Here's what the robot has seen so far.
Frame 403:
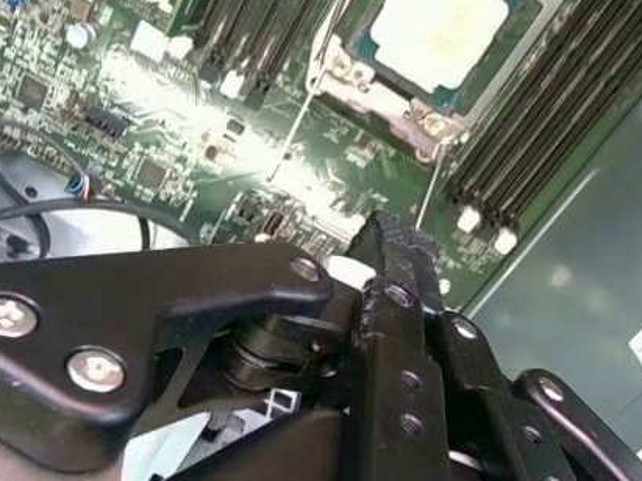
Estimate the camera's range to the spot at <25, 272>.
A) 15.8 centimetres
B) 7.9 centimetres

B) 7.9 centimetres

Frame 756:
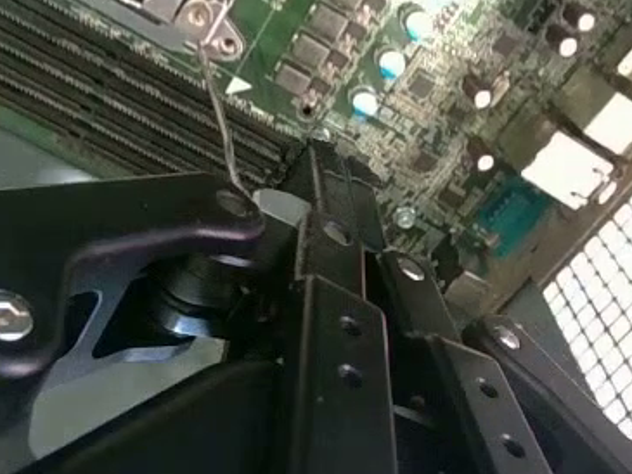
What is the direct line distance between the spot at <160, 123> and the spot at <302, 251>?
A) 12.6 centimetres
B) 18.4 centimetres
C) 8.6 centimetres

A) 12.6 centimetres

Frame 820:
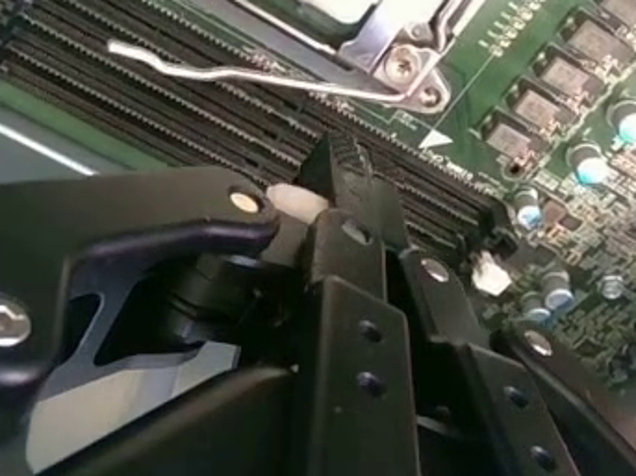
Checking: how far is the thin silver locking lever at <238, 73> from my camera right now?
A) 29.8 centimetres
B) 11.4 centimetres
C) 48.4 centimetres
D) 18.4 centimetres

D) 18.4 centimetres

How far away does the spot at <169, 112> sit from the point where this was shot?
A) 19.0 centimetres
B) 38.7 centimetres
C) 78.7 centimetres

A) 19.0 centimetres

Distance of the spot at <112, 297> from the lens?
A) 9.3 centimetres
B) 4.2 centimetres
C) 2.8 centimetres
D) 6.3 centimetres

A) 9.3 centimetres

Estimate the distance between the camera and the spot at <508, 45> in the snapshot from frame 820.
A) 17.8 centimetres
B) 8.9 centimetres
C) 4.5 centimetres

A) 17.8 centimetres

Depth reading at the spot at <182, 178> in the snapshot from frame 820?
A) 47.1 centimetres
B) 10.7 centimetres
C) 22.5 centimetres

B) 10.7 centimetres

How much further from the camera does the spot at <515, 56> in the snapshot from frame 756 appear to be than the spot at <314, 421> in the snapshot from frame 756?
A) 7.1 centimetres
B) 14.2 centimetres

B) 14.2 centimetres

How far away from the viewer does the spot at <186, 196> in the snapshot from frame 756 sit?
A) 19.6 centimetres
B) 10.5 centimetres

B) 10.5 centimetres

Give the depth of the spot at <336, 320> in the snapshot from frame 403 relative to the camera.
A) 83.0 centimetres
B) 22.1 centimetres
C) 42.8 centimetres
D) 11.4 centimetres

D) 11.4 centimetres

